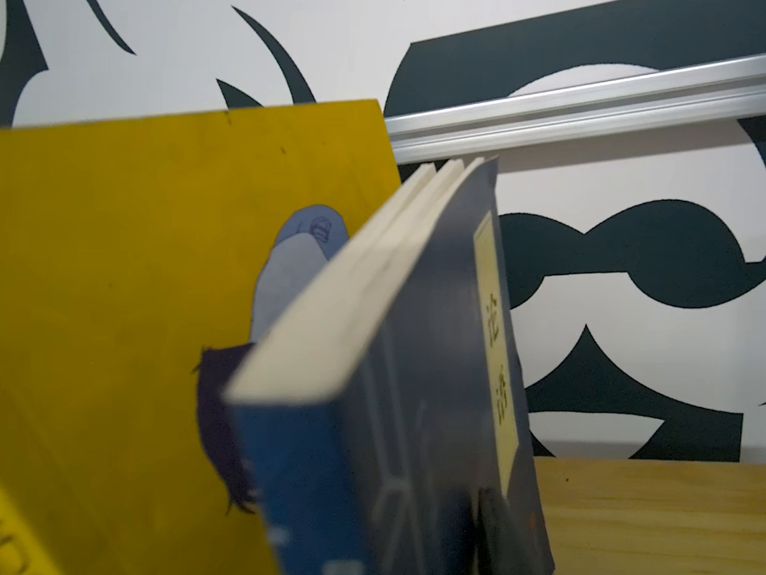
Query: If someone accidentally deleted half the image and the yellow book located at x=63, y=312 survived, which half went, left or right?
Result: right
Query: Counting pixel columns from the left edge, does the yellow book located at x=63, y=312 come after the middle column?
Result: no
Query: If I add a logo on one half, which half keeps it off the part of the top board located at x=742, y=537, right or left?
Result: left
